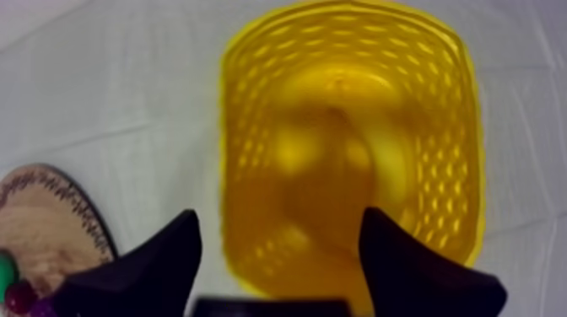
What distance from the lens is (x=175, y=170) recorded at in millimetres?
321

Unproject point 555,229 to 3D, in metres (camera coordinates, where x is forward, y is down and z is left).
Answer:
(0.280, 0.080, -0.299)

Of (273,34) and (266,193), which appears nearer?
(273,34)

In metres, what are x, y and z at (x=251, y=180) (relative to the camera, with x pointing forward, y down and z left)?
(0.261, 0.017, 0.033)

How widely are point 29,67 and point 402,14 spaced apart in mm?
487

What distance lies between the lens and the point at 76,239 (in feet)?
1.055

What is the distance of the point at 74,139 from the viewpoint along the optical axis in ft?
1.104

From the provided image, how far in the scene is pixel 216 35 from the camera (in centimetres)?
32.7

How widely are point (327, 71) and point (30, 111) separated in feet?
1.323

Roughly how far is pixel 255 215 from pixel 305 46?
0.482 ft

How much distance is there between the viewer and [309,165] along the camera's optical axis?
0.307 meters

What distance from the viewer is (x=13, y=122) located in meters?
0.351

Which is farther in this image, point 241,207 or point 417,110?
point 417,110

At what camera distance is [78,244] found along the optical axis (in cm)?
32.1

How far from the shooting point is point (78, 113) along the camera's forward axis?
1.110ft

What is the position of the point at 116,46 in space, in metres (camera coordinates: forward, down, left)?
(0.338, -0.137, 0.213)

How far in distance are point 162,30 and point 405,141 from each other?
0.948 feet

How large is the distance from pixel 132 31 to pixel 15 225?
0.321m

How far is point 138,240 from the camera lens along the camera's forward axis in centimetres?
32.0

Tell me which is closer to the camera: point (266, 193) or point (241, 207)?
point (241, 207)

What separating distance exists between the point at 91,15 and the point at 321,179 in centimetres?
36.5
